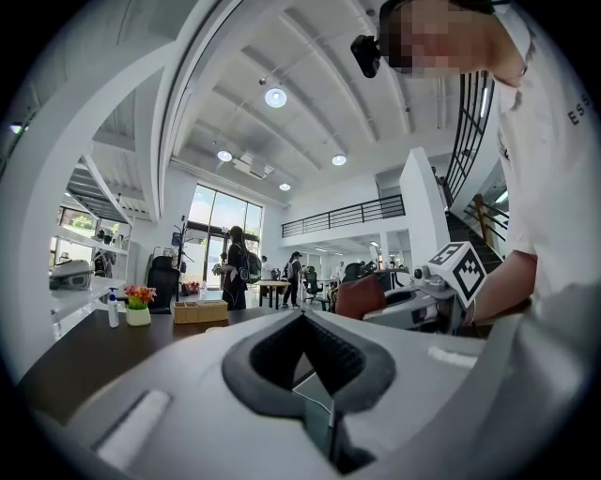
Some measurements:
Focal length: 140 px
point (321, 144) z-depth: 552.4 centimetres.
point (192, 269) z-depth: 521.3 centimetres.
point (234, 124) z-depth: 439.5 centimetres.
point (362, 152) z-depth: 558.1 centimetres.
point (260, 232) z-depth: 745.8 centimetres.
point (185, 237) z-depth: 523.3 centimetres.
